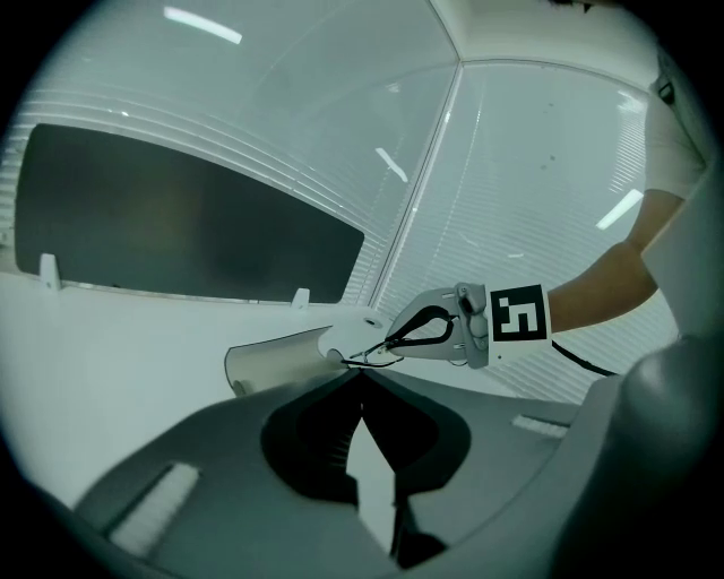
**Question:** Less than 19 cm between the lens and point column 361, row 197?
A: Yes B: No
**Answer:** B

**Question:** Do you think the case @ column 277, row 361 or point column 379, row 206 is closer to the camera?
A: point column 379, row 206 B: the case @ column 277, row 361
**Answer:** B

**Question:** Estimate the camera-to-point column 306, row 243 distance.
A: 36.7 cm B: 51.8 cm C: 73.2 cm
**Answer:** A

